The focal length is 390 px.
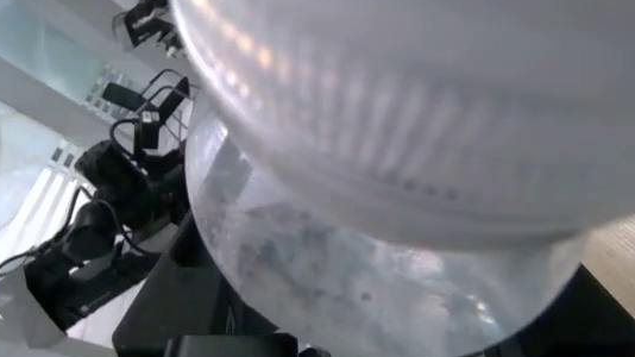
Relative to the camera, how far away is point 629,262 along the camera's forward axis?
35.1 centimetres

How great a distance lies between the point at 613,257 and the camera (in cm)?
36.1

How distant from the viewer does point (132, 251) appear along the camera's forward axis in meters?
0.54

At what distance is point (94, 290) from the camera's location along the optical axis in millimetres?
546

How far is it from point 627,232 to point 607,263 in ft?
0.12

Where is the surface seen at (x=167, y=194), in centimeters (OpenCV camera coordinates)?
(-21.2, 2.2, 54.4)

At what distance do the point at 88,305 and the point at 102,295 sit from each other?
0.02 m

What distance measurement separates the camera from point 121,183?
510 millimetres

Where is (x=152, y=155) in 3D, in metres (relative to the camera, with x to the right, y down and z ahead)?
(-0.237, -0.034, 0.553)

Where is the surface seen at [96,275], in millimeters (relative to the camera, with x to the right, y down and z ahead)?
(-309, 136, 538)

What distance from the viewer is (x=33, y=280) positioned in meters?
0.52

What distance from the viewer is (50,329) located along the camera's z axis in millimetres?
532

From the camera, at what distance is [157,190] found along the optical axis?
0.54m

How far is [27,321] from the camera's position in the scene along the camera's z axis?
517 mm
